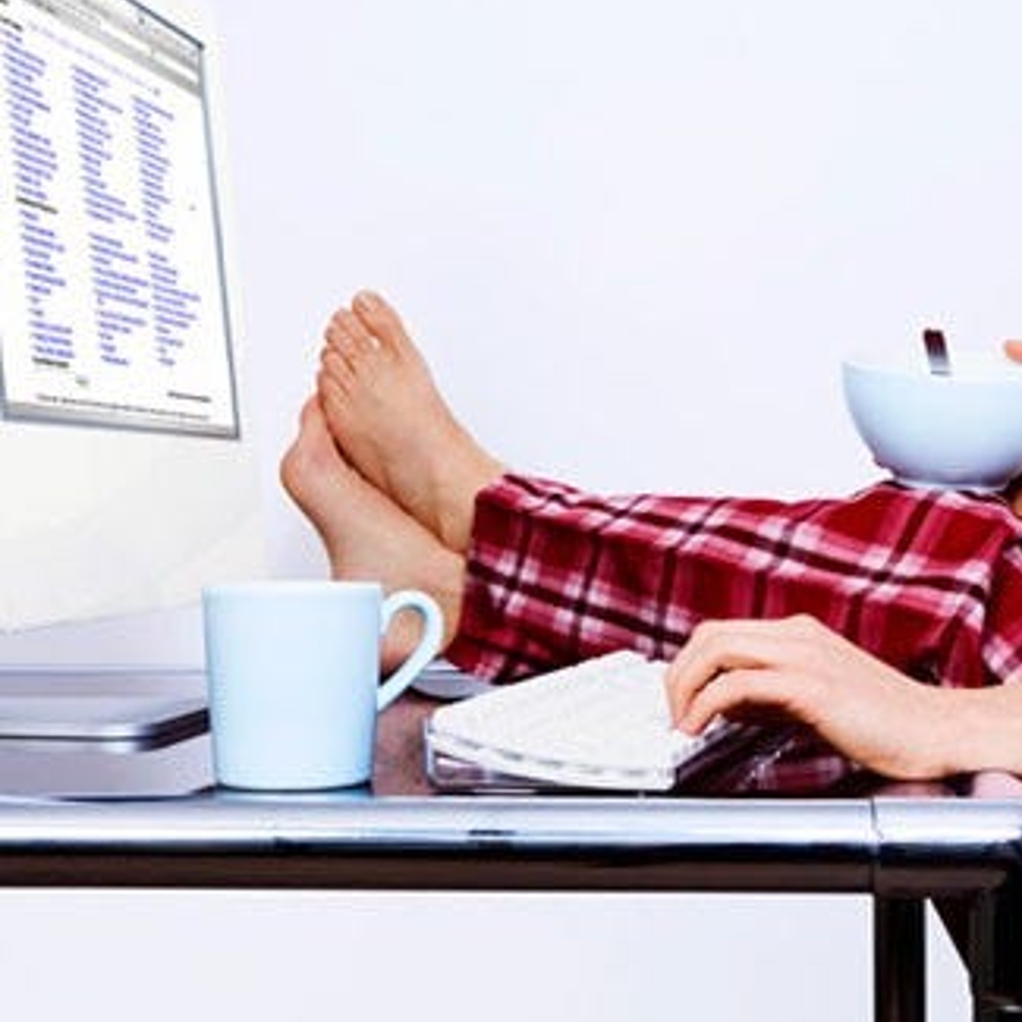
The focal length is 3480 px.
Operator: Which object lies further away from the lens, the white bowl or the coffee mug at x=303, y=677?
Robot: the white bowl
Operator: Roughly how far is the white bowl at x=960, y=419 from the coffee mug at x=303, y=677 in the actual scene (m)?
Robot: 0.69 metres
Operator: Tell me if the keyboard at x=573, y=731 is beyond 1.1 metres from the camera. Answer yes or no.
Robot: yes
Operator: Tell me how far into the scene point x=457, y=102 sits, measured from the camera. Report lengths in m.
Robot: 3.02 metres
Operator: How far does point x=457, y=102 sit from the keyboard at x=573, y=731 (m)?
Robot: 1.40 metres
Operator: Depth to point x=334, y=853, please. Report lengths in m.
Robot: 1.56 metres
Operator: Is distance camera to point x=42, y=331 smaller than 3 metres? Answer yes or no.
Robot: yes
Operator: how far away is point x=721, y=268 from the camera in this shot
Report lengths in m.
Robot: 3.01 metres
